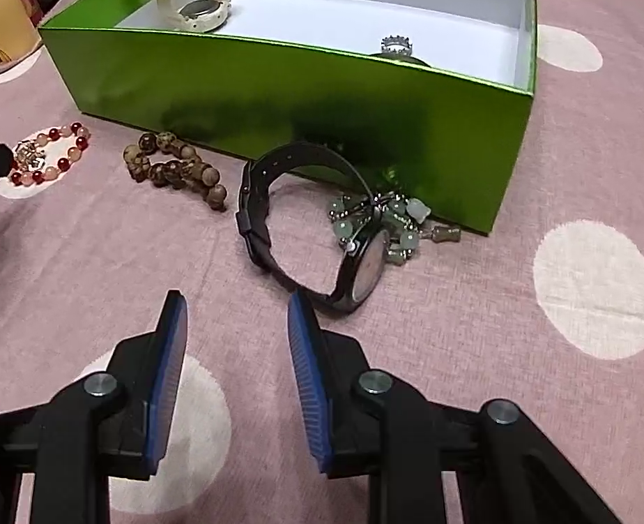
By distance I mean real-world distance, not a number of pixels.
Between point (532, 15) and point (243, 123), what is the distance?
14.6 cm

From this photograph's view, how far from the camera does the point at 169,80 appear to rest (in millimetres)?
186

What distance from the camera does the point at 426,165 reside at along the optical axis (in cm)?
16.5

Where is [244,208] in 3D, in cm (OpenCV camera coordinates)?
(-3.2, -2.2, 17.3)

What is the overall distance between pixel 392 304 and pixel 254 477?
0.082 m

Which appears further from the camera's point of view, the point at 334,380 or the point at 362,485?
the point at 362,485

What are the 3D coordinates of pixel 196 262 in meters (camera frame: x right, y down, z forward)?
(-0.055, 0.001, 0.184)

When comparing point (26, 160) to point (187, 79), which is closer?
point (187, 79)

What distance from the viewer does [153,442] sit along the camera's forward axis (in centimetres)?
7.0

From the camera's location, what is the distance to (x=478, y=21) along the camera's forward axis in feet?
0.910

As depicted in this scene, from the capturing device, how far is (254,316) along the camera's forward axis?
6.65 inches

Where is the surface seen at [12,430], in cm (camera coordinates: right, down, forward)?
(-5.8, 3.7, 6.4)

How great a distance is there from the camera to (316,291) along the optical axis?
6.82 inches

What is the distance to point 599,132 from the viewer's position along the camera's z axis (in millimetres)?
211

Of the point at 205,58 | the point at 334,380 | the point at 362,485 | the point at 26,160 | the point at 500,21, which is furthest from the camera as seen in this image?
the point at 500,21

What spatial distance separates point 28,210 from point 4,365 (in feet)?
0.328

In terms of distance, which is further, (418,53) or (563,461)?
(418,53)

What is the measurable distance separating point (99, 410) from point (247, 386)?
0.282ft

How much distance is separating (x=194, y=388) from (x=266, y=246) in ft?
0.216

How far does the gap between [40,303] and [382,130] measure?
0.174 m

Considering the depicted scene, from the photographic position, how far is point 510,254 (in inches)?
6.93

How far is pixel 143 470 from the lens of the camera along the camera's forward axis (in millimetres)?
67

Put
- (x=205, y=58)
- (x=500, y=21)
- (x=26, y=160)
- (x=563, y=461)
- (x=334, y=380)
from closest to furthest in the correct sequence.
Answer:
(x=563, y=461) → (x=334, y=380) → (x=205, y=58) → (x=26, y=160) → (x=500, y=21)
